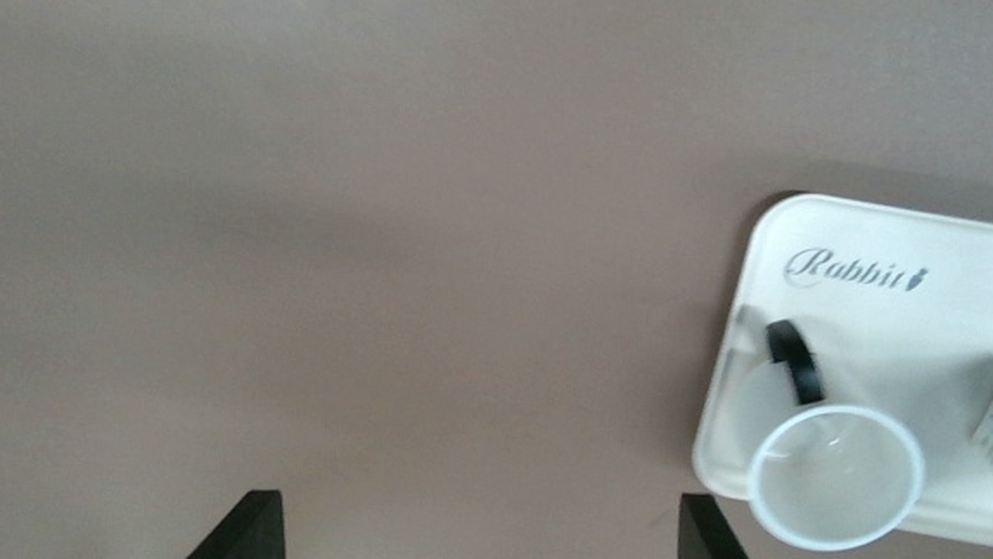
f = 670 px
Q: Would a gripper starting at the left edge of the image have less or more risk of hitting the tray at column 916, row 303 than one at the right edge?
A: Less.
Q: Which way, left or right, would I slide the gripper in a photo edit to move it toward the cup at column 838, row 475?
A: Right.
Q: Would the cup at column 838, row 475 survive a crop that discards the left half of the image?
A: Yes.
